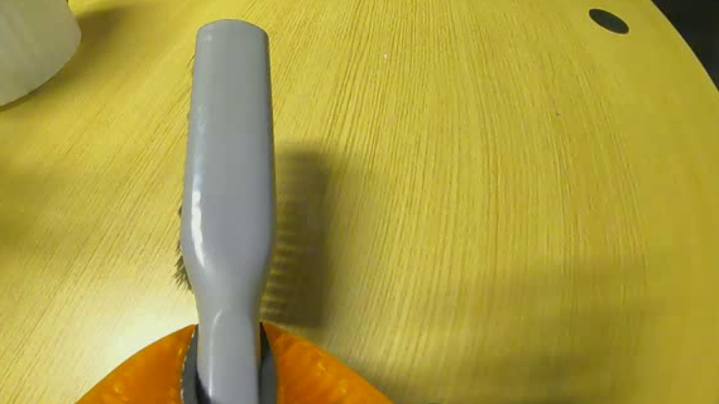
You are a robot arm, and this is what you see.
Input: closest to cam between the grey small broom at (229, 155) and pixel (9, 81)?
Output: The grey small broom at (229, 155)
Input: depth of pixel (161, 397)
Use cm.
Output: About 8.8 centimetres
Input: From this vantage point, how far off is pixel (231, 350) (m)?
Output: About 0.107 metres
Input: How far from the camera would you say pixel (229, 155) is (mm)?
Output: About 127 millimetres
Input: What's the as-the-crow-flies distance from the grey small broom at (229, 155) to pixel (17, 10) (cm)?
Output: About 29.0 centimetres
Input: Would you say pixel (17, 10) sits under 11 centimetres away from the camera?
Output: No
